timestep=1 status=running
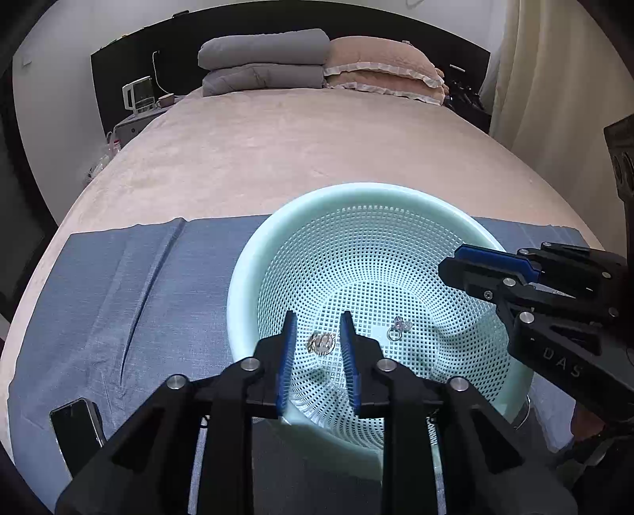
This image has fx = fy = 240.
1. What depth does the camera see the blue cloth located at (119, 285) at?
20.2 cm.
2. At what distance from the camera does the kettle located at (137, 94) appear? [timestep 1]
88.1 cm.
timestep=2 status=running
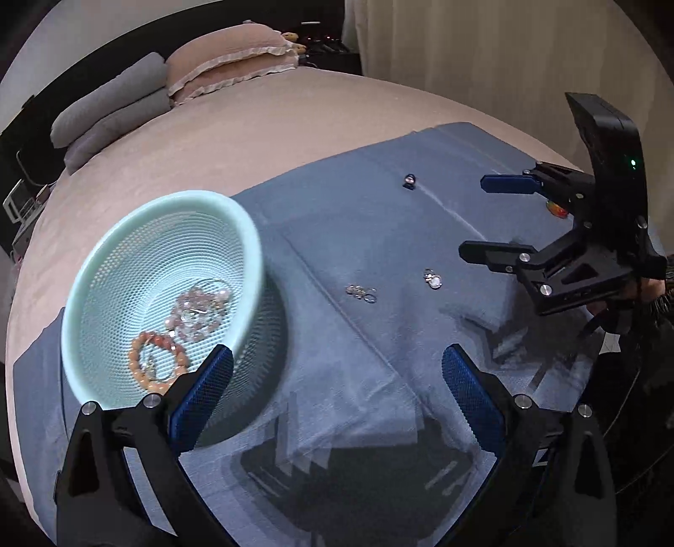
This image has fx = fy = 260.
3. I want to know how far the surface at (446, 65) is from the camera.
90.6 cm.
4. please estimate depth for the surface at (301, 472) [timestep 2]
14.4 cm.
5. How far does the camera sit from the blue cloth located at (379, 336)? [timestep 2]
20.8 cm.
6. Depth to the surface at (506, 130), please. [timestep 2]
51.9 cm.
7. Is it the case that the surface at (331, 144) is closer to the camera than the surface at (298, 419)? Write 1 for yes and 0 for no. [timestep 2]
0
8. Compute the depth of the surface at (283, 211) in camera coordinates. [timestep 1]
17.0 cm.
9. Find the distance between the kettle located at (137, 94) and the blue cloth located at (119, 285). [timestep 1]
144.3 cm.
